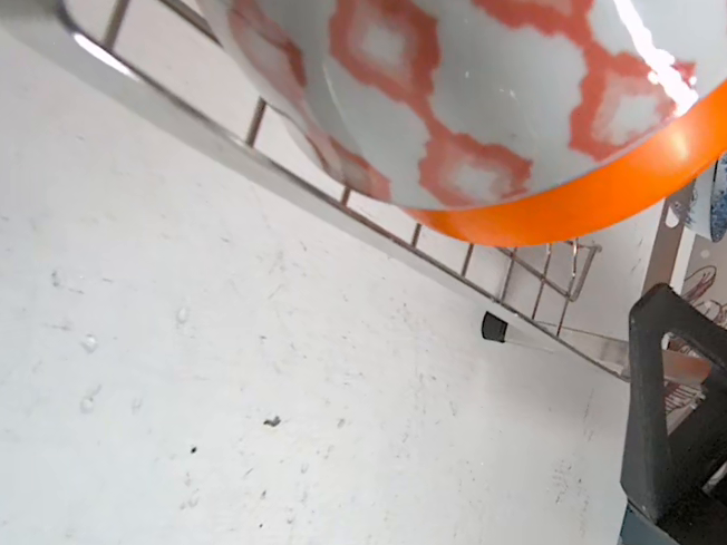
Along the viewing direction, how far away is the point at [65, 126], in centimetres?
About 18.3 cm
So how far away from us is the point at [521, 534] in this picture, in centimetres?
About 48.2 cm
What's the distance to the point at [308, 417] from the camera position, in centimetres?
About 27.4 cm
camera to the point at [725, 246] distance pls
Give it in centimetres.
About 79.8 cm
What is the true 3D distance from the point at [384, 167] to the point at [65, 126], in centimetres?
About 9.9 cm
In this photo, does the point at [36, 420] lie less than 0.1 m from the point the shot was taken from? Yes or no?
No
